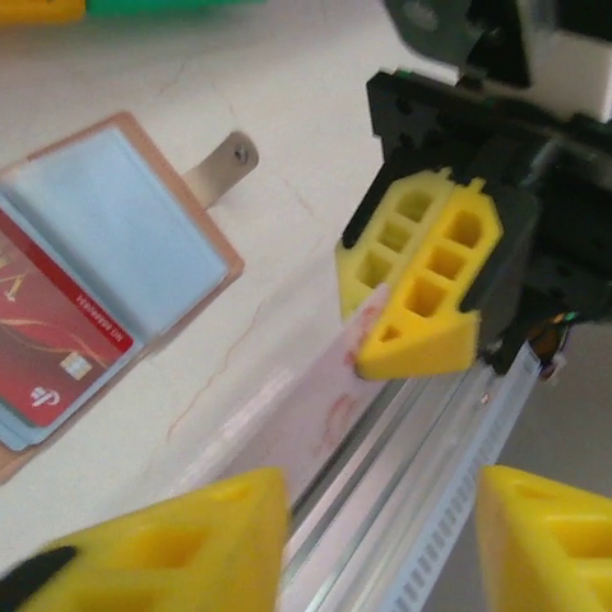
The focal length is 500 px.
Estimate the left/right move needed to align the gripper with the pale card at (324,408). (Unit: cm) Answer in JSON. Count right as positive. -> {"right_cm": -1.6}
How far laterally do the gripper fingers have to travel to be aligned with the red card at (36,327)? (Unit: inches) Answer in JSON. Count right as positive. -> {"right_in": -5.8}
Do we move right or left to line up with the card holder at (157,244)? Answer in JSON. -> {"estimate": "left"}
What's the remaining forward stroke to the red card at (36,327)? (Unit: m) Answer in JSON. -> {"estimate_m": 0.120}
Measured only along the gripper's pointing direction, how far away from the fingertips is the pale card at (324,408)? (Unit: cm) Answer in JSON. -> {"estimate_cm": 4.7}
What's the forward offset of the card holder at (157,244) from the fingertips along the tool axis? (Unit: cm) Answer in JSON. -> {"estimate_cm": 17.5}
